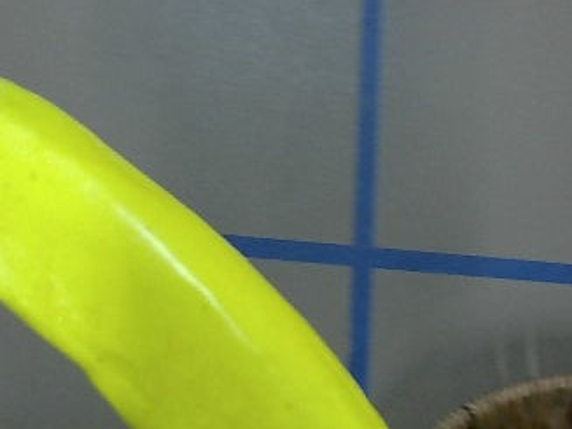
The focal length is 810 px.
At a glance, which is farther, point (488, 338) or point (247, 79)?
point (247, 79)

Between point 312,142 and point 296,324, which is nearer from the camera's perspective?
point 296,324

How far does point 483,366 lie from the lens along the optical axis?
1.251 feet

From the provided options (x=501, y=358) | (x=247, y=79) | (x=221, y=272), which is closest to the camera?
(x=221, y=272)

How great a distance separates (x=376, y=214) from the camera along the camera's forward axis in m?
0.40

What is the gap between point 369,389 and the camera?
378mm

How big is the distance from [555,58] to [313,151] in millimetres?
134

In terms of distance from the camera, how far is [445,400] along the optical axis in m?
0.38

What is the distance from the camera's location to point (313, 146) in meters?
0.40

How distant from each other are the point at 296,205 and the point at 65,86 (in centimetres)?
12.9

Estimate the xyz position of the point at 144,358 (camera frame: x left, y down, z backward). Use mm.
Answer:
(24, 24, -137)

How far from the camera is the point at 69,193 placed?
5.52 inches

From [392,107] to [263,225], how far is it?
3.48 inches

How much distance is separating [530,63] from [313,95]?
0.368 ft

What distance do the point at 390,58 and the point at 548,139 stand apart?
0.09m

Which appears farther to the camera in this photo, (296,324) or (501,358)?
(501,358)

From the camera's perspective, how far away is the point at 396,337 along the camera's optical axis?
38.3cm

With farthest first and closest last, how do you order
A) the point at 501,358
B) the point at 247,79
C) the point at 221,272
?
1. the point at 247,79
2. the point at 501,358
3. the point at 221,272

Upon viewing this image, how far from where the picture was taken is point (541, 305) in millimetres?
388

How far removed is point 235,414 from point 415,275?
26.7 cm

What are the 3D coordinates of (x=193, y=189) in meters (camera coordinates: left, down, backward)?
(0.045, -0.012, -0.396)

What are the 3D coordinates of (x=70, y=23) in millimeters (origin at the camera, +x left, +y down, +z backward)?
(108, -96, -413)

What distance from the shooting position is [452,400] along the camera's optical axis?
1.239 feet
